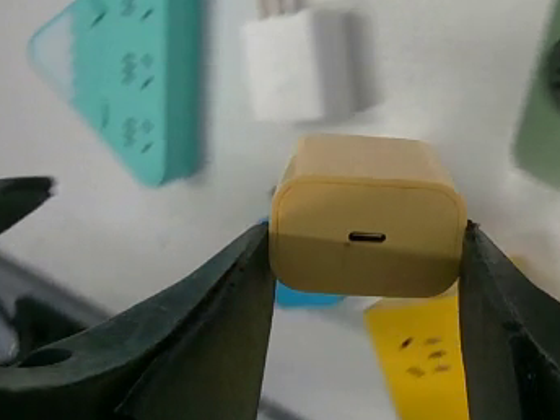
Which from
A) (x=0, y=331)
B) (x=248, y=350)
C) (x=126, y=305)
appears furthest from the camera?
(x=0, y=331)

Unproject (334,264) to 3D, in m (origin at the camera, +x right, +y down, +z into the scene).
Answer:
(0.012, 0.012, 0.142)

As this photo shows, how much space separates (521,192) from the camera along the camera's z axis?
29.1 cm

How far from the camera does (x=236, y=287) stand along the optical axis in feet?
0.368

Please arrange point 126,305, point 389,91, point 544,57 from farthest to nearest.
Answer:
point 126,305
point 389,91
point 544,57

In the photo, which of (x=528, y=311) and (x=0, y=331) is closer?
(x=528, y=311)

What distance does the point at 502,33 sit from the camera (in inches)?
10.94

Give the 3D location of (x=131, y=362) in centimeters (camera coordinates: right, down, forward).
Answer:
(-1.7, 1.7, 7.8)

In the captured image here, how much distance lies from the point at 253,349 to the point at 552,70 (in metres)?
0.177

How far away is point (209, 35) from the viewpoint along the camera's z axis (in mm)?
408

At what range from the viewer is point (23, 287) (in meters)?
0.642

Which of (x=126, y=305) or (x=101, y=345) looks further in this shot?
(x=126, y=305)

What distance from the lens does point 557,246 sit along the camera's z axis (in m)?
0.285

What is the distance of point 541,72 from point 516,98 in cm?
3.8

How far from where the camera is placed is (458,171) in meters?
0.311

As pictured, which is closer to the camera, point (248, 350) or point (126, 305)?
point (248, 350)

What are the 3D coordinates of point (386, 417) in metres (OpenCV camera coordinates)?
(0.064, 0.124, 0.385)

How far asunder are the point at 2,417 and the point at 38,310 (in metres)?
0.606

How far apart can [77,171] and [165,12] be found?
0.206 meters

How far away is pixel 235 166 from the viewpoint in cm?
42.1

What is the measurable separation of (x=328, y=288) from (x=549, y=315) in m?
0.063

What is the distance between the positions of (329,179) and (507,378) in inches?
2.50

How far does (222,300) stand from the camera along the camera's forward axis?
0.343 feet
